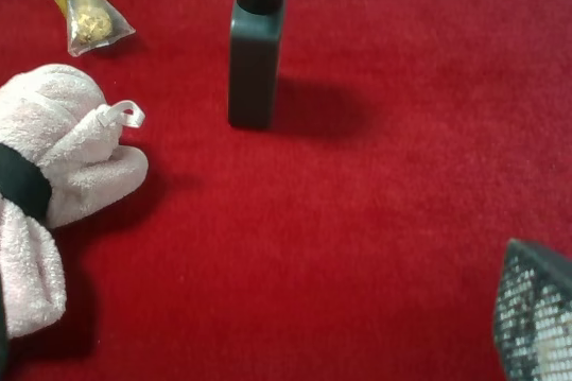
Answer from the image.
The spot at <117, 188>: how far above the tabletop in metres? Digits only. 0.024
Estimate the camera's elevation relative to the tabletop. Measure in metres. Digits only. 0.369
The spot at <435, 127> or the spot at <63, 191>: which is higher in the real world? spot at <63, 191>
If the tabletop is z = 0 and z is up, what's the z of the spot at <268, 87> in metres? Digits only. 0.048
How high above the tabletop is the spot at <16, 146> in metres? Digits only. 0.073
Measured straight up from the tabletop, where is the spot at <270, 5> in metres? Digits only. 0.109
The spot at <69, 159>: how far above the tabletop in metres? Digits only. 0.057
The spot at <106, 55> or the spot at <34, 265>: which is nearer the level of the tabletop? spot at <106, 55>
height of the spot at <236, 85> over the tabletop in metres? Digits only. 0.048
